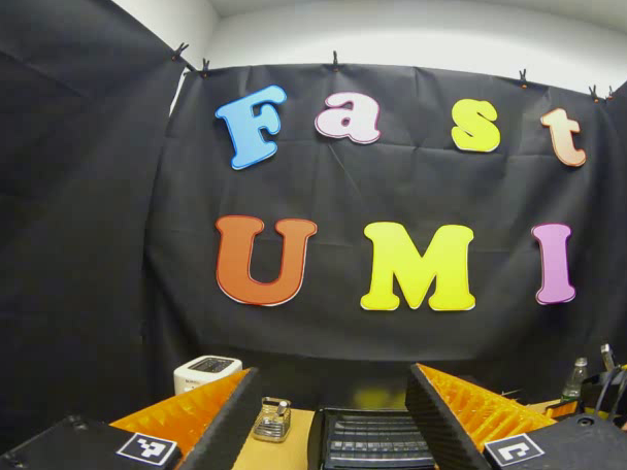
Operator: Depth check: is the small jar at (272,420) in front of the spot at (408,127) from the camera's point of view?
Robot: yes
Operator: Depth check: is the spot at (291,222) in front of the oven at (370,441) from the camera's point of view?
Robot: no
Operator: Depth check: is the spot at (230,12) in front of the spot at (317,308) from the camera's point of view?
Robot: no
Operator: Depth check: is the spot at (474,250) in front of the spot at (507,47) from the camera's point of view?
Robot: yes
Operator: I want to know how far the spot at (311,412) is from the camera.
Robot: About 73.2 centimeters from the camera.
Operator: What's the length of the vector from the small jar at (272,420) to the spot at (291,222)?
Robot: approx 59.1 centimeters
